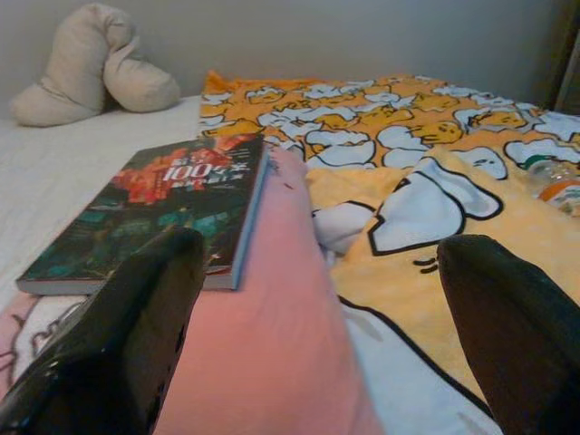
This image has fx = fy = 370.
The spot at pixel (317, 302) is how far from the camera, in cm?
24.1

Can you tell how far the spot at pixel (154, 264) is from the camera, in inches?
3.0

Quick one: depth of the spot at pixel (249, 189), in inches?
12.0

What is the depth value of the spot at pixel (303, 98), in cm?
113.0

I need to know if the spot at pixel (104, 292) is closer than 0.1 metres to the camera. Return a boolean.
True

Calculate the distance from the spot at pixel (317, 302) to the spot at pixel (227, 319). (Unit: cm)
6.0

